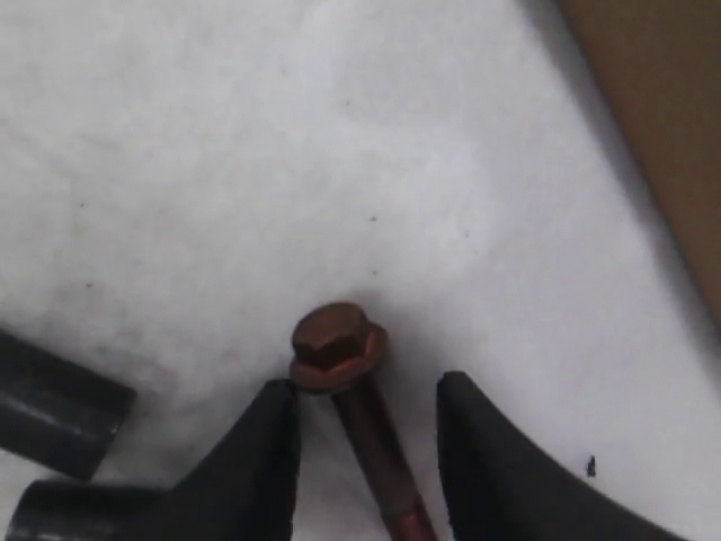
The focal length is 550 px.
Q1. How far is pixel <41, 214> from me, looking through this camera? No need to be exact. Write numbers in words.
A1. ninety-eight millimetres

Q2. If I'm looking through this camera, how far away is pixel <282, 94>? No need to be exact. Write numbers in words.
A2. ninety-nine millimetres

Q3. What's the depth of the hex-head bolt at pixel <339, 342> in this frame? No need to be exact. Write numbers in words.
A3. one hundred one millimetres

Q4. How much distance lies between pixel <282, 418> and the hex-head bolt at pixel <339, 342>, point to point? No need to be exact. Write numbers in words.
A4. seventeen millimetres

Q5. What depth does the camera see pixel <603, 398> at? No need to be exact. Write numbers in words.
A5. one hundred twenty-eight millimetres

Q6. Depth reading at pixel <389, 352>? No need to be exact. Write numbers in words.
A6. one hundred seventeen millimetres

